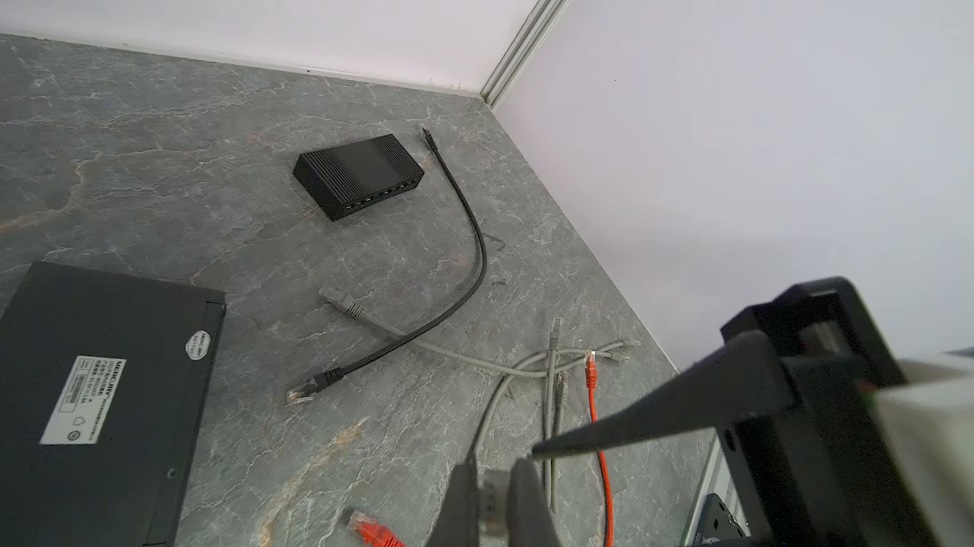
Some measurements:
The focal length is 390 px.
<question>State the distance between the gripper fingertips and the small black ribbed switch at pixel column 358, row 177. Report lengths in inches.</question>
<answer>I estimate 15.2in.</answer>
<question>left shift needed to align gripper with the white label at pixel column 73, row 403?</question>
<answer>yes</answer>
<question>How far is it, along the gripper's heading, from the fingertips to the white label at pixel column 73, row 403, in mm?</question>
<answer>The white label at pixel column 73, row 403: 100mm.</answer>
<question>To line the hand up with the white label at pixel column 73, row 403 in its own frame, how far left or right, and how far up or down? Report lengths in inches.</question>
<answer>Go 8.8in to the left and 2.8in down.</answer>
